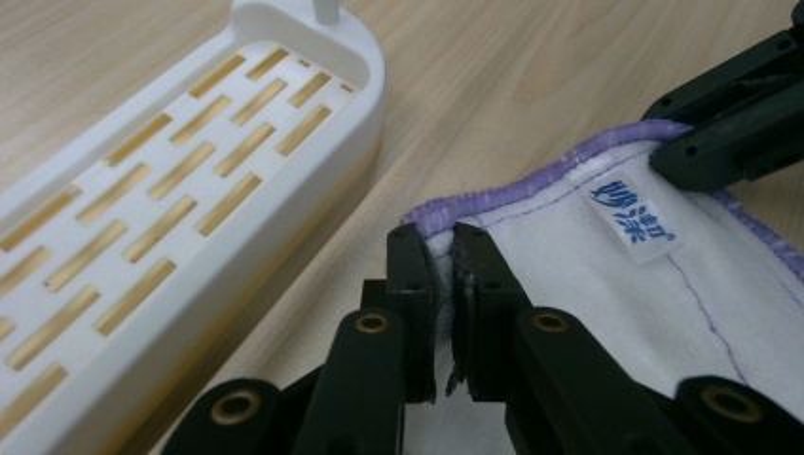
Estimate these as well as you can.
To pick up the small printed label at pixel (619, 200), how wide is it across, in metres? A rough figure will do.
0.01 m.
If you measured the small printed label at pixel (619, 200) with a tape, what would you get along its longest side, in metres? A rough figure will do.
0.02 m.
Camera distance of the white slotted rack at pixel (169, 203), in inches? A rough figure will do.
4 in.
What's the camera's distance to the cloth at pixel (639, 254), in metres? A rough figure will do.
0.10 m.
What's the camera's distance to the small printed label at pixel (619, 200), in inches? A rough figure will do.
4 in.
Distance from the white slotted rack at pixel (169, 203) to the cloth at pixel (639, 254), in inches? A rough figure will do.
5 in.
